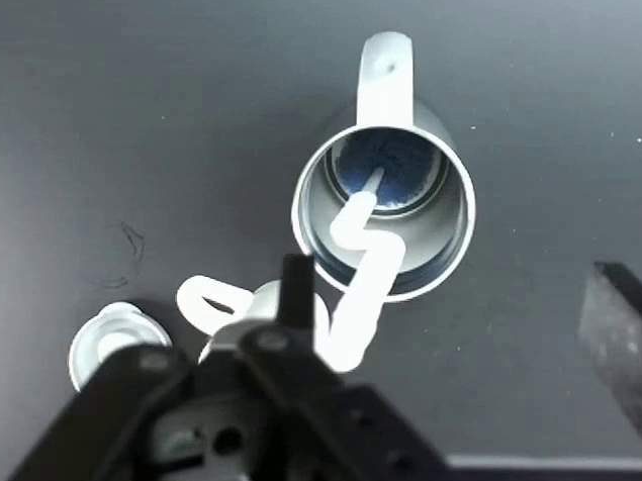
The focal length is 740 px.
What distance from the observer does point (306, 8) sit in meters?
0.543

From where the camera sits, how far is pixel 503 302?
0.580 meters

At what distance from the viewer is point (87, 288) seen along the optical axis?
60.9 cm

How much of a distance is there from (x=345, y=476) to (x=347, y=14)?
494 millimetres

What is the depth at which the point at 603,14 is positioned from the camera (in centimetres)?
52.6

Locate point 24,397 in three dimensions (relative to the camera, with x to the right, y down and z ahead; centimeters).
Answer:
(-25.3, 13.4, 63.7)

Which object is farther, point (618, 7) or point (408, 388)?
point (408, 388)

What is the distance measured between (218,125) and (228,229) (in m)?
0.082

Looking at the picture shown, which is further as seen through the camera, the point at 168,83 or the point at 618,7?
the point at 168,83

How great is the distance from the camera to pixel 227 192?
580 mm

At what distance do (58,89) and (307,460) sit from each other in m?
0.537

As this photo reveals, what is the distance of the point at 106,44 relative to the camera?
56.2 cm

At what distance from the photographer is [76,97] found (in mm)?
574

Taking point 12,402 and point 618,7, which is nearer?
point 618,7

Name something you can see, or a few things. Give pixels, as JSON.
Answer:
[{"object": "brush", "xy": [367, 294]}]

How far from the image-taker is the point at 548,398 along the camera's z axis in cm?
59.6

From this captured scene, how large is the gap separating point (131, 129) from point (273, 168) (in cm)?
11.5

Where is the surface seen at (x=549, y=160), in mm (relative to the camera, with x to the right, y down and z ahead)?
(170, -60, 552)
